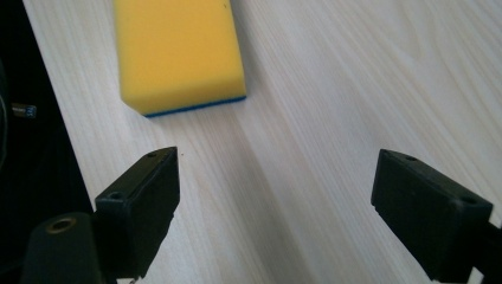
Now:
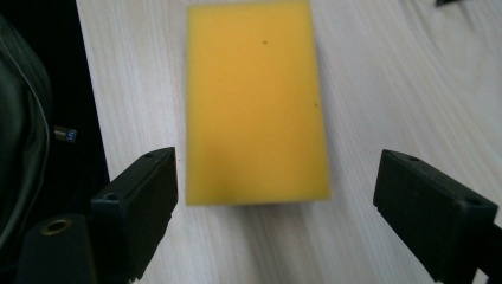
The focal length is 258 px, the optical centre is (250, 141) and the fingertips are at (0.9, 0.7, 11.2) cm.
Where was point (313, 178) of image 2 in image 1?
[227, 59]
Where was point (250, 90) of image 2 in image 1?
out of view
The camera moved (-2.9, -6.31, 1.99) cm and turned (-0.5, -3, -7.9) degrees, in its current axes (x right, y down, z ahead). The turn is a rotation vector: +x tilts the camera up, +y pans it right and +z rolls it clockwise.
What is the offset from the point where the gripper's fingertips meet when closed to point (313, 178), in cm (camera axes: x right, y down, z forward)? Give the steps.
In image 1: (227, 59)
Lens distortion: small
Corrected for the turn = (227, 59) rotated by (0.5, 3, 7.9) degrees = (252, 55)
Parallax in y = 55 - 178 = -123 px
Pixels from centre = 55 - 141 = -86 px
Depth = (focal length * move down - pixels from centre * move ahead) / parallax = (258 * (-6.31) - (-86) * 1.99) / (-123) = (-1627.98 - (-171.14)) / (-123) = -1456.84 / (-123) = 11.8 cm
Right of the camera = (x - centre x) * depth / focal length = (313 - 250) * 11.8 / 258 = 2.9 cm
Down from the camera = (y - centre y) * depth / focal length = (178 - 141) * 11.8 / 258 = 1.7 cm
From the fingertips = (right, down, depth) - fingertips = (2.9, 1.7, 11.8) - (0.9, 0.7, 11.2) = (2.0, 1.0, 0.6) cm
Is that point where the fingertips would close? maybe
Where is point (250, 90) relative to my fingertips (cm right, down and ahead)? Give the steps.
In image 1: out of view, so can't triangulate
Depth ~ 13.2 cm
Right of the camera = (x - centre x) * depth / focal length = (250 - 250) * 13.2 / 258 = 0.0 cm
Down from the camera = (y - centre y) * depth / focal length = (90 - 141) * 13.2 / 258 = -2.6 cm
From the fingertips = (right, down, depth) - fingertips = (0.0, -2.6, 13.2) - (0.9, 0.7, 11.2) = (-0.9, -3.3, 2.0) cm
Is that point where the fingertips would close? no
